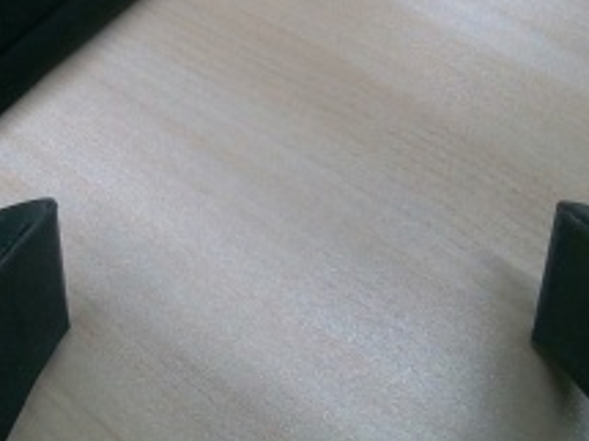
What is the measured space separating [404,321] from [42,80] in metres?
0.092

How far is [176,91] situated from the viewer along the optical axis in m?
0.128

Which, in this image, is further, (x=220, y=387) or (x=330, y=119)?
(x=330, y=119)

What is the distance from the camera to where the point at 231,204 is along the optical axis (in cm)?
11.8

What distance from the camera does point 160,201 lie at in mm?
117

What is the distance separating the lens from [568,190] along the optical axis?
0.126 metres

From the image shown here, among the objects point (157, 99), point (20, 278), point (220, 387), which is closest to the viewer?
point (20, 278)

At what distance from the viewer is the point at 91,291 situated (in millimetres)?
109

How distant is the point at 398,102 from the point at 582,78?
0.142ft

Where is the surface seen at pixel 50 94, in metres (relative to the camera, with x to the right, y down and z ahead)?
(-0.053, -0.028, 0.125)

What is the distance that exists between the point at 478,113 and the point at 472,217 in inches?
1.00

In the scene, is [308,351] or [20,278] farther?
[308,351]

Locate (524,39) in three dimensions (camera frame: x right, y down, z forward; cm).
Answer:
(5.3, -4.2, 14.2)

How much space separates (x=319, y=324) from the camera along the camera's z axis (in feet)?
0.362

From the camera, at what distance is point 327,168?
0.123 metres

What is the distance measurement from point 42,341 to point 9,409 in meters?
0.011

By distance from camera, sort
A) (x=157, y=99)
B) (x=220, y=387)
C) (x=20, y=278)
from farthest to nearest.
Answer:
(x=157, y=99) > (x=220, y=387) > (x=20, y=278)

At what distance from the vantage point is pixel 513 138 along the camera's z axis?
0.130 metres

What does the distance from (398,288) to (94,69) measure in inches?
3.17

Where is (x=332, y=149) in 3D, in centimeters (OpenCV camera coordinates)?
(0.8, -1.5, 12.6)

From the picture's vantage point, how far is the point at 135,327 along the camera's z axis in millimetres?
107

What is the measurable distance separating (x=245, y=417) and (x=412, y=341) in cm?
3.3
